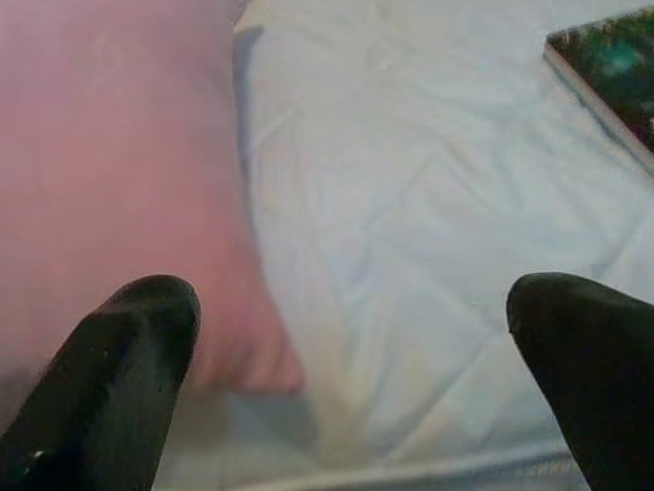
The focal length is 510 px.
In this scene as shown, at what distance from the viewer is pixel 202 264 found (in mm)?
212

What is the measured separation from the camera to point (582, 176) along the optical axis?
12.97 inches

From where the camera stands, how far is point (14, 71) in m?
0.21

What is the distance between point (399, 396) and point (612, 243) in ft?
0.50

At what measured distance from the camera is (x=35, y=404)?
0.199 ft

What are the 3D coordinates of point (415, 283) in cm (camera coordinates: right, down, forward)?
(5.2, 2.2, 30.2)

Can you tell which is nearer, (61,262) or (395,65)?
(61,262)

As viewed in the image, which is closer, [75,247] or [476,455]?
[75,247]

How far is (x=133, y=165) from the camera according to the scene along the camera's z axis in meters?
0.21

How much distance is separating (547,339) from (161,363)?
0.07 m

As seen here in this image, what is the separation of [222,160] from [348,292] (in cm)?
10.5

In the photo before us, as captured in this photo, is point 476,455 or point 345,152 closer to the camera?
point 476,455

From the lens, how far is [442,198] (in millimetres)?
330

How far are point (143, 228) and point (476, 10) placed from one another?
1.338 feet

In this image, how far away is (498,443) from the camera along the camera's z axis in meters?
0.29

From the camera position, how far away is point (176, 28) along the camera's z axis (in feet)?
0.91

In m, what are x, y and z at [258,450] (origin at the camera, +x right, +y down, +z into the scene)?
(-0.038, 0.115, 0.286)

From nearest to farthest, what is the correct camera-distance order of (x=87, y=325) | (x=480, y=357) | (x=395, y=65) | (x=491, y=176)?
1. (x=87, y=325)
2. (x=480, y=357)
3. (x=491, y=176)
4. (x=395, y=65)

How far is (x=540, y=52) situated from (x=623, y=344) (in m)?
0.41

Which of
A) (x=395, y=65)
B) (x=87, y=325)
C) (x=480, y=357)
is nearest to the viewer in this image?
(x=87, y=325)

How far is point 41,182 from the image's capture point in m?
0.20

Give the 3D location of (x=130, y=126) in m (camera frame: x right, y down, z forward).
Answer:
(-0.086, -0.052, 0.222)

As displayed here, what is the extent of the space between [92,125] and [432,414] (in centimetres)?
22.5
